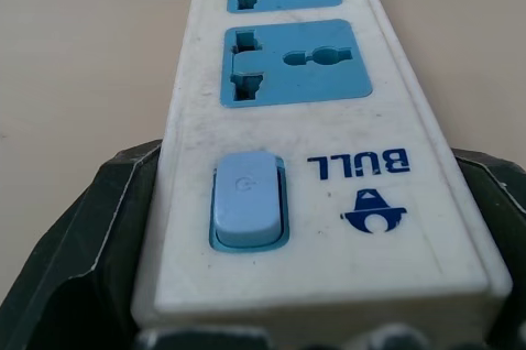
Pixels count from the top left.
will need to grip the light-blue switch near [247, 219], how wide is it
Reply in plain English.

0.4 in

